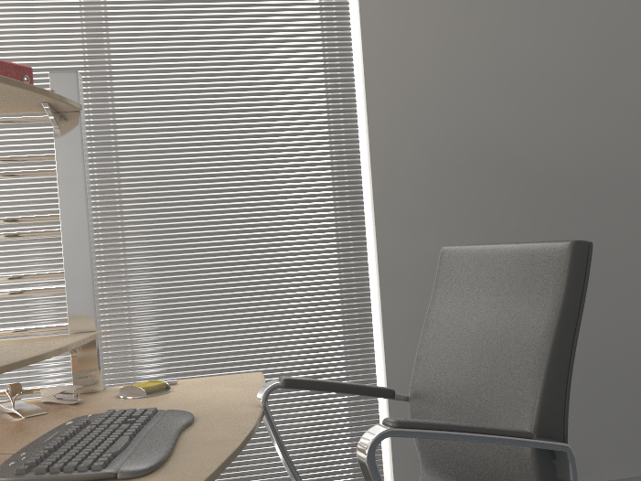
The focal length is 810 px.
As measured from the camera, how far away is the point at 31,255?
3.00 m

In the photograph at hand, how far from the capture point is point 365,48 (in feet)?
10.2

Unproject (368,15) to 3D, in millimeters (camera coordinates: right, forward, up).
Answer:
(186, 3107, 863)

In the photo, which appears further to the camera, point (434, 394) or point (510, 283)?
point (434, 394)

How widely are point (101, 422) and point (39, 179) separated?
1631mm

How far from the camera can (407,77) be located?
313 cm

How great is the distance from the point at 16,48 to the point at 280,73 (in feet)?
3.14

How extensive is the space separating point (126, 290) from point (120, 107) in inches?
26.8

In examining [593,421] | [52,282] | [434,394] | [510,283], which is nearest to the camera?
[510,283]

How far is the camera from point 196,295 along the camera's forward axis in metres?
3.08

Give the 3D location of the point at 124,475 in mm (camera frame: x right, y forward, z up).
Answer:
(-302, 1265, -364)

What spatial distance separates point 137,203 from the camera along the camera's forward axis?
3.06 meters

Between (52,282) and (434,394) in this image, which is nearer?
(434,394)

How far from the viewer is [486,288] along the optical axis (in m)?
1.69

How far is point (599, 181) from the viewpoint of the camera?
10.6 ft

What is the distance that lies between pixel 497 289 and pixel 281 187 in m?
1.59

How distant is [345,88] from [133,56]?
0.80 metres

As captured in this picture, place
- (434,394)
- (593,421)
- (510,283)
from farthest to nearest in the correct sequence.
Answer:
1. (593,421)
2. (434,394)
3. (510,283)

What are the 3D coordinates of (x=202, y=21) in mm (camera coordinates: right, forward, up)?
(-444, 3091, 827)

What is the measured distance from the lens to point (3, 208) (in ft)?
9.80

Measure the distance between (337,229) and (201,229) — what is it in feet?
1.71

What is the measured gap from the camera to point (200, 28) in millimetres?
3088
